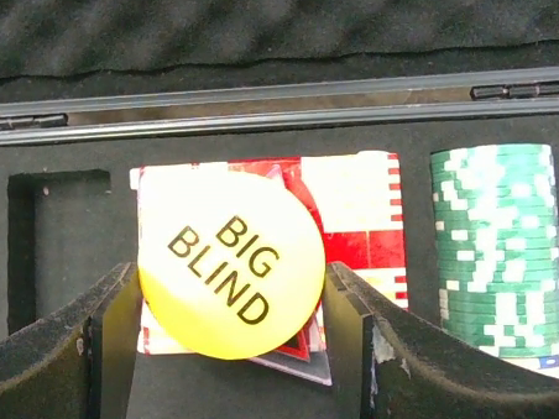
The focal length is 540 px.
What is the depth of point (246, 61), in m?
0.198
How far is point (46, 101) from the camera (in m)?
0.194
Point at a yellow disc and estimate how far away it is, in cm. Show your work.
Position in the image: (233, 252)
Endpoints: (228, 359), (234, 172)
Size in pixels = √((234 - 228)² + (359 - 172)²) = 187 px
Physical size ≈ 5.0 cm
Depth = focal length · physical size / size in pixels = 540 · 5.0 / 187 = 14.4 cm
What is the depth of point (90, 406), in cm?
9.4
